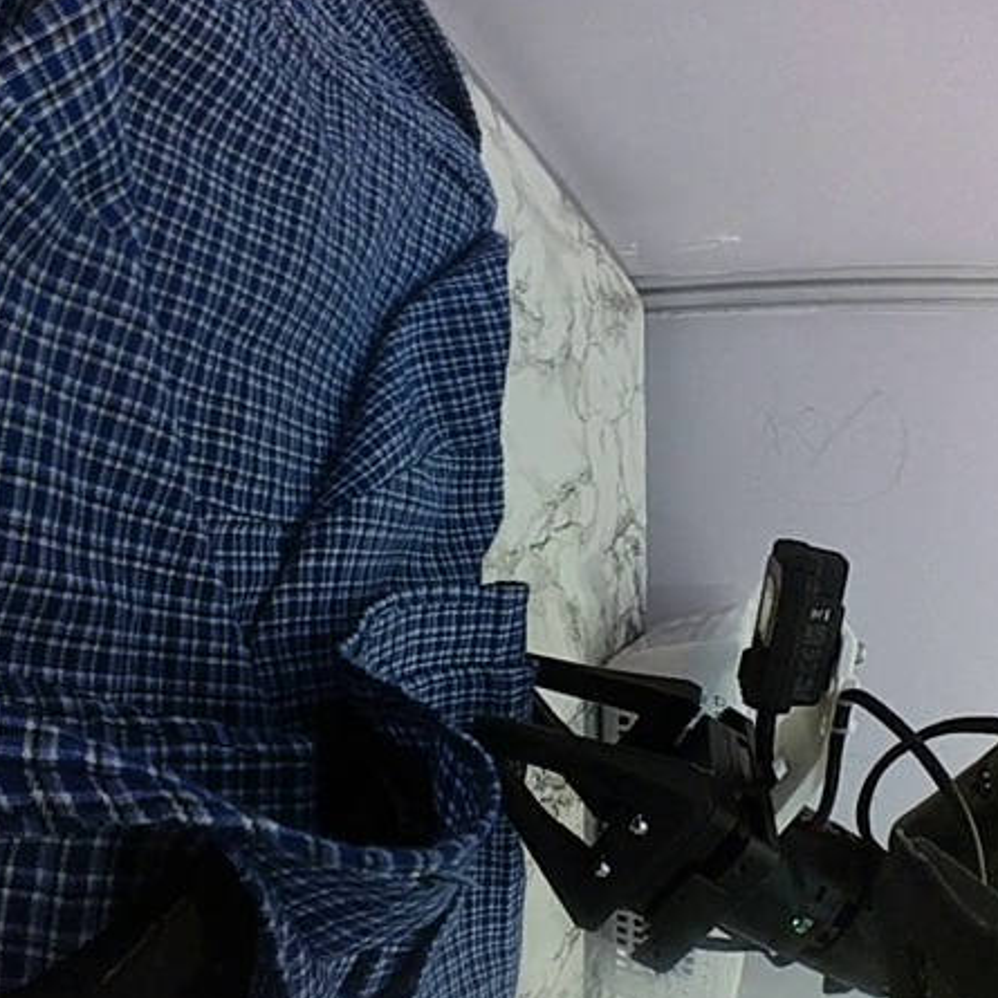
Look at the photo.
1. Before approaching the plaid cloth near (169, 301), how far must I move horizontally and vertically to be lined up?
left 9.1 cm; up 6.6 cm
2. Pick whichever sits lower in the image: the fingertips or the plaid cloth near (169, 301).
the fingertips
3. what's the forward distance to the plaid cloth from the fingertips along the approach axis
9.8 cm
